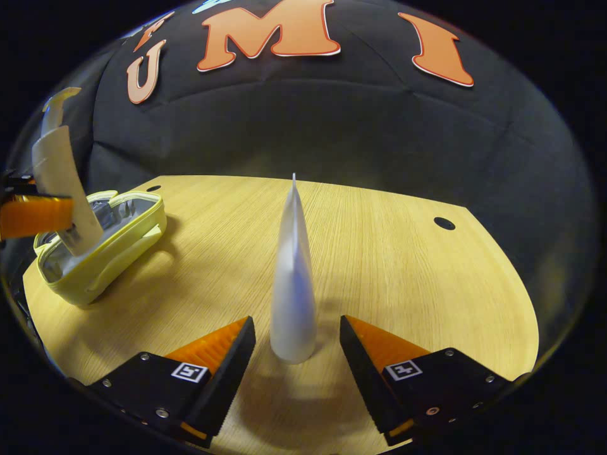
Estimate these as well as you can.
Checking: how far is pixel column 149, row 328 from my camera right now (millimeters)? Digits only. 152
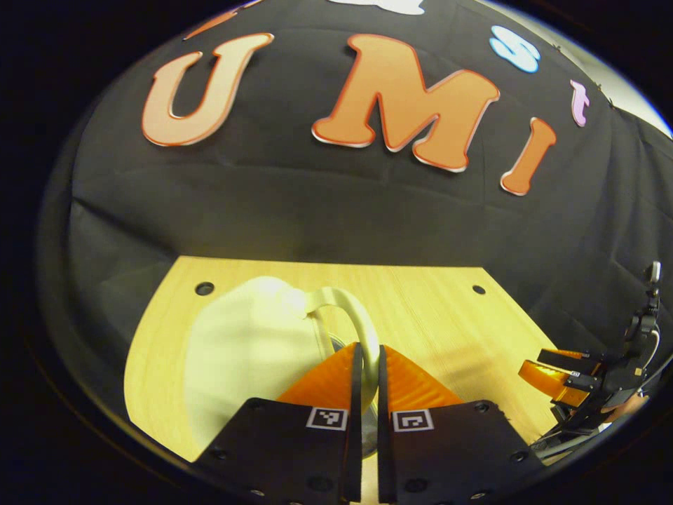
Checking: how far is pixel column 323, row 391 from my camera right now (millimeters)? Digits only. 85
